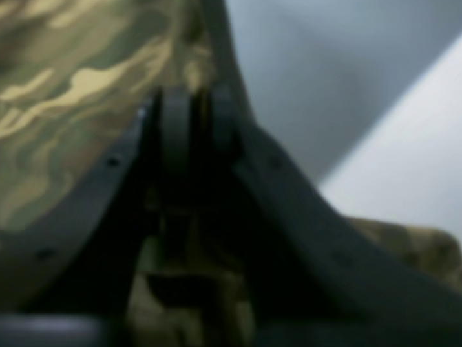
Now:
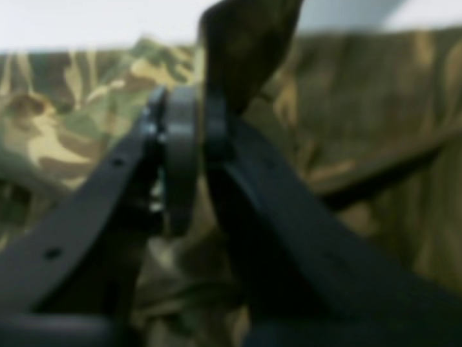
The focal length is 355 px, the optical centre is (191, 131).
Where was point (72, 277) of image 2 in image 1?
on the gripper
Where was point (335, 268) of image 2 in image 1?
on the gripper
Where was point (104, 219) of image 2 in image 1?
on the gripper
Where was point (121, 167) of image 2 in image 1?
on the gripper
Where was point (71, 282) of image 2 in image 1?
on the gripper
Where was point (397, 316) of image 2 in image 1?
on the gripper
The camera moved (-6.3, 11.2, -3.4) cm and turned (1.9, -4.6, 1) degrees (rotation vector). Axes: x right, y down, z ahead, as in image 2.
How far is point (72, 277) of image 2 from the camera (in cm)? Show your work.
In image 1: it moves with the camera, so can't triangulate
Depth by eye: about 5.5 cm
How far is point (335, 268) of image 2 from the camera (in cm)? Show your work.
In image 1: it moves with the camera, so can't triangulate
Depth by eye: about 5.6 cm
